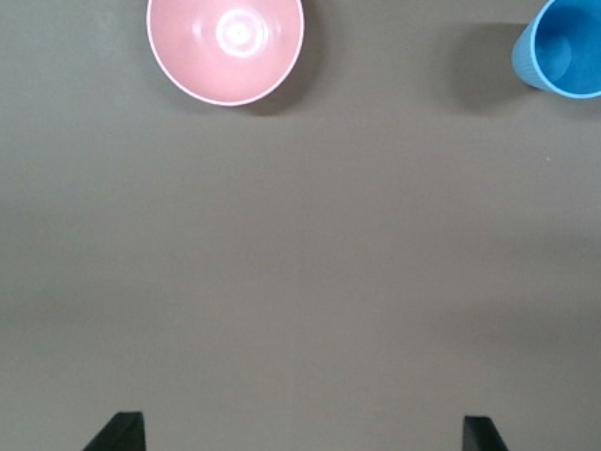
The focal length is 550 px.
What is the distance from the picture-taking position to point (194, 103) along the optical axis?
53.9 centimetres

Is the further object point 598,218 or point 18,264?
point 18,264

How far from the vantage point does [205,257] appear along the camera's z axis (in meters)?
0.568

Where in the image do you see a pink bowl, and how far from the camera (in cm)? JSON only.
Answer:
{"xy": [223, 20], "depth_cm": 50.8}

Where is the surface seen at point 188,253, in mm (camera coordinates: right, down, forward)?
(-113, 29, 569)

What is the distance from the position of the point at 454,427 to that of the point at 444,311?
134 mm

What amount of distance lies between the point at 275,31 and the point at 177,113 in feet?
0.413

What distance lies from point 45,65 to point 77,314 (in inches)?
10.07

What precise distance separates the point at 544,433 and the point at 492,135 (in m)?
0.325

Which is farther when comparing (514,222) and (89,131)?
(89,131)

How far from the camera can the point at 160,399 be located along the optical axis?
23.92 inches

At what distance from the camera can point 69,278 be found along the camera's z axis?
1.940 ft

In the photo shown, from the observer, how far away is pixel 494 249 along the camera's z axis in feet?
1.740

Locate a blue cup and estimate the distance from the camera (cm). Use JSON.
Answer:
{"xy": [580, 41], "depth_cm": 46.0}

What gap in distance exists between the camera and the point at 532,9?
1.584 feet

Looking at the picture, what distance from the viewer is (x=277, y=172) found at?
54.2 centimetres

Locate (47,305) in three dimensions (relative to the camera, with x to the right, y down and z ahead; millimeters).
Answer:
(-270, 86, 601)

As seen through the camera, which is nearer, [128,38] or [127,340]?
[128,38]

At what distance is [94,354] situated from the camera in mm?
606
